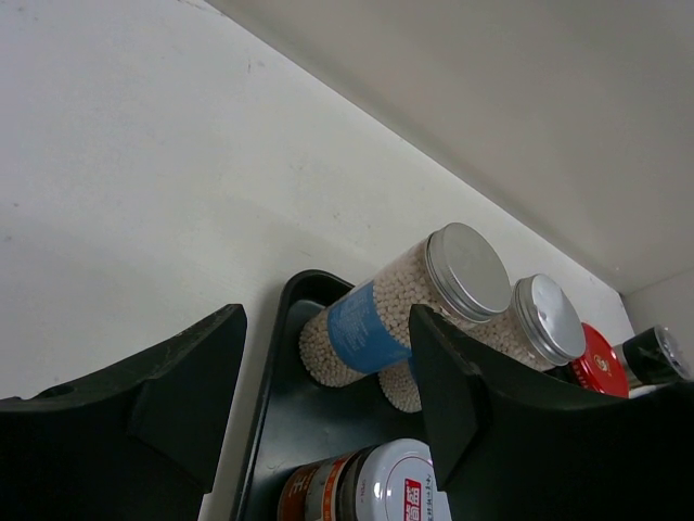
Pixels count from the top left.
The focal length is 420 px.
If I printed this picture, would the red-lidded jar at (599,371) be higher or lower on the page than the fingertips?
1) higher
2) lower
2
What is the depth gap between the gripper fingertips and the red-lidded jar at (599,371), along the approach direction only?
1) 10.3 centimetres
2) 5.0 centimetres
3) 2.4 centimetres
2
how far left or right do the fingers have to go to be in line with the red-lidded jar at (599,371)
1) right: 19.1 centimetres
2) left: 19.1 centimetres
1
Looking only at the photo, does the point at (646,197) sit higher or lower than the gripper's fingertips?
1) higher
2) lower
1
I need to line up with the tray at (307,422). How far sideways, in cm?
Left: 1.7 centimetres.
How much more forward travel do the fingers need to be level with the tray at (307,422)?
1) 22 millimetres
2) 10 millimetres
1
